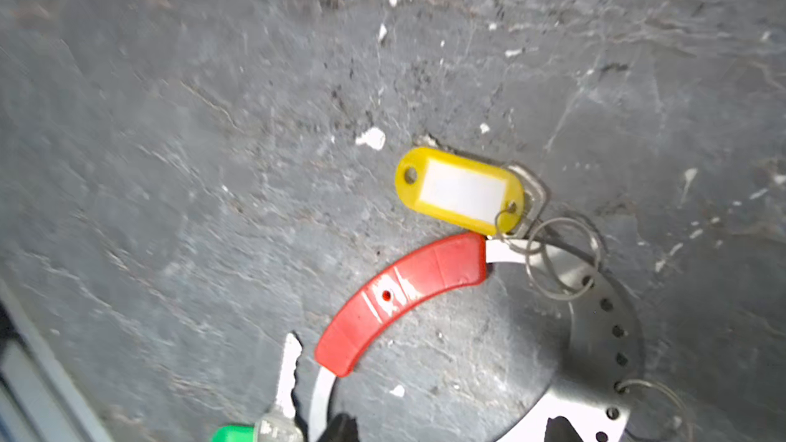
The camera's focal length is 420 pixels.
To move the view from the silver key at (x=283, y=403) over to the yellow tag at (x=459, y=189), should the camera pan left or right?
right

If the red sleeve at (x=403, y=295) were in the middle of the frame, which direction, left or right, would the camera turn to put the silver key at (x=283, y=403) there instead?
left

If y coordinates were measured upward from the bottom edge of the photo, which of the silver key at (x=283, y=403) or the red sleeve at (x=403, y=295) would have the smaller y?
the silver key

